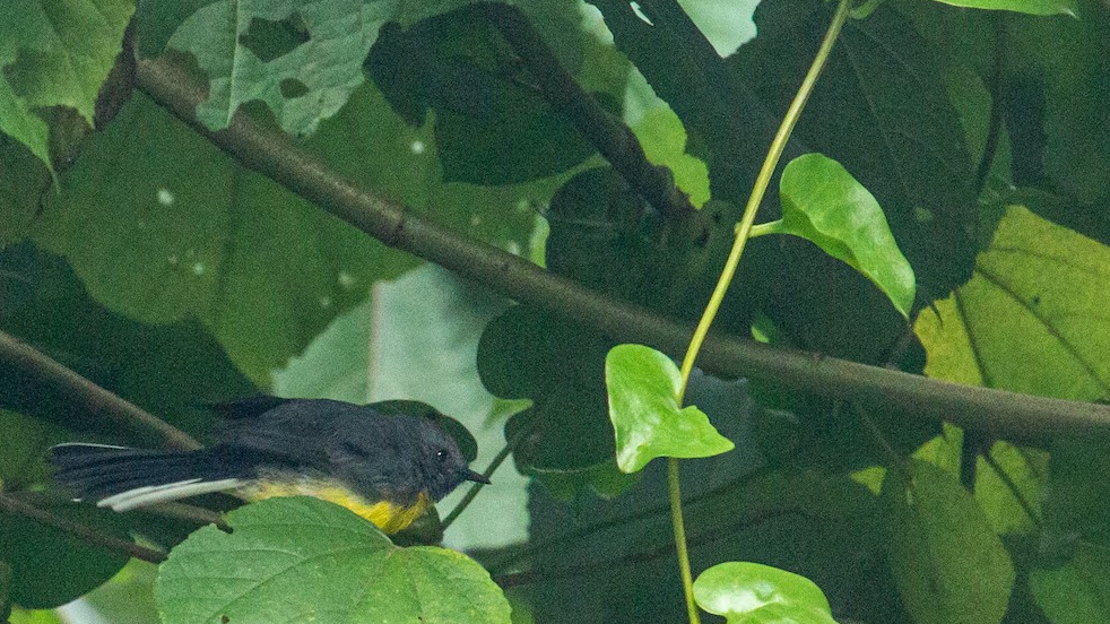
<question>Depth-wise, which is further back, the spot at (733, 127) or the bird @ (285, 461)?
A: the bird @ (285, 461)
B: the spot at (733, 127)</question>
<answer>A</answer>
<question>Estimate the camera's range to the spot at (1091, 43).
A: 39.4cm
B: 60.7cm</question>
<answer>B</answer>
<question>Report the point-to-point distance between the bird @ (285, 461) and the spot at (733, 127).
A: 9.7cm
B: 19.2cm</question>
<answer>B</answer>
<question>Could you estimate how far the spot at (222, 265) is from the camera?
A: 200.6cm
B: 119.3cm
C: 42.2cm
D: 70.9cm</question>
<answer>D</answer>
<question>the camera and the spot at (40, 399) less than 30cm apart?
A: No
B: Yes</question>
<answer>A</answer>
